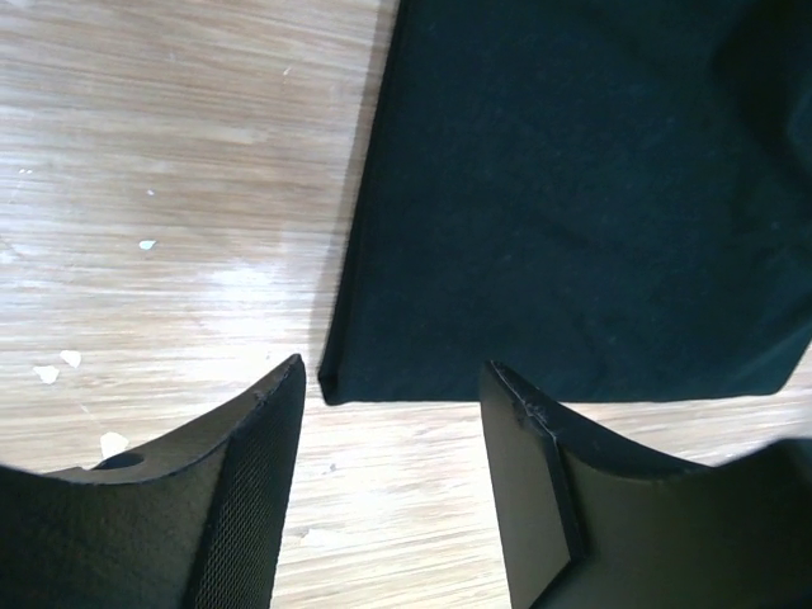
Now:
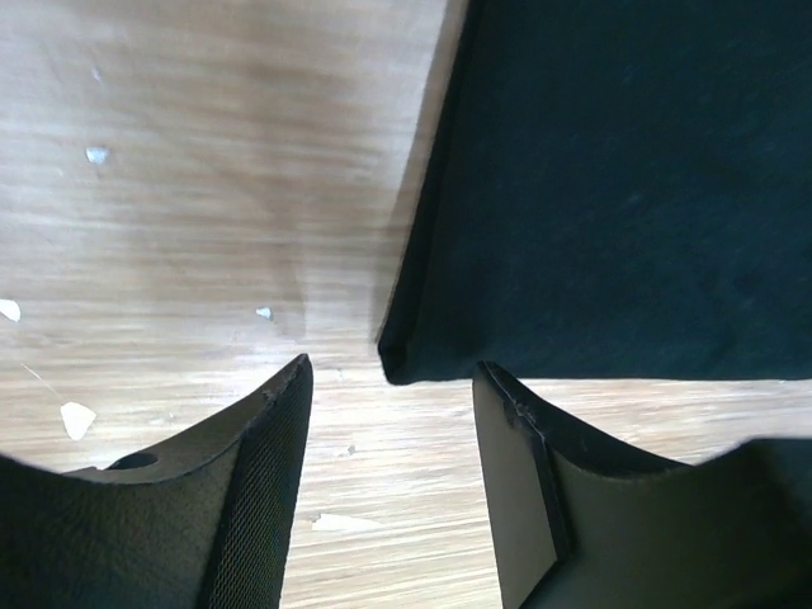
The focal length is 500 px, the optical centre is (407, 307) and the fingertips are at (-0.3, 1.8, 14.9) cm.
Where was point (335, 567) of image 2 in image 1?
[322, 584]
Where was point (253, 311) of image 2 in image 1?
[250, 352]
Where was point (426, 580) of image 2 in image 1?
[405, 596]
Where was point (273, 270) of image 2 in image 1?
[263, 321]
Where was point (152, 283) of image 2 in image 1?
[179, 334]
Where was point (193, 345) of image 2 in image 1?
[205, 382]
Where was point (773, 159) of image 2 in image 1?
[609, 228]
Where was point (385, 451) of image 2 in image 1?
[360, 468]
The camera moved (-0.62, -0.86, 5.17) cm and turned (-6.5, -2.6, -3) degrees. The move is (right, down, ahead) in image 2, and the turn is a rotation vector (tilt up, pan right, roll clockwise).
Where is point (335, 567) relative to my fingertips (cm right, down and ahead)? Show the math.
In image 1: (322, 584)
Lens distortion: small
With the camera's turn undone = (322, 584) rotated by (6.5, 2.6, 3) degrees = (337, 509)
Shift in y = 509 − 567 = -58 px
Pixels from centre = 509 − 307 = 202 px
Depth = (focal length × move down − pixels from centre × move ahead) / shift = (500 × (-0.86) − 202 × 5.17) / (-58) = (-430 − 1044.34) / (-58) = -1474.34 / (-58) = 25.4 cm
Right of the camera ≈ -3.7 cm
Down from the camera ≈ 13.4 cm
Offset = (right, down, depth) − fingertips = (-3.7, 13.4, 25.4) − (-0.3, 1.8, 14.9) = (-3.4, 11.6, 10.5) cm
Between the fingers? no
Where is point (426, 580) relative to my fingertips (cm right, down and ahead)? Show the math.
In image 1: (405, 596)
Lens distortion: small
With the camera's turn undone = (405, 596) rotated by (6.5, 2.6, 3) degrees = (414, 525)
Shift in y = 525 − 580 = -55 px
Pixels from centre = 525 − 307 = 218 px
Depth = (focal length × move down − pixels from centre × move ahead) / shift = (500 × (-0.86) − 218 × 5.17) / (-55) = (-430 − 1127.06) / (-55) = -1557.06 / (-55) = 28.3 cm
Right of the camera ≈ 1.1 cm
Down from the camera ≈ 15.6 cm
Offset = (right, down, depth) − fingertips = (1.1, 15.6, 28.3) − (-0.3, 1.8, 14.9) = (1.4, 13.8, 13.4) cm
Between the fingers? no
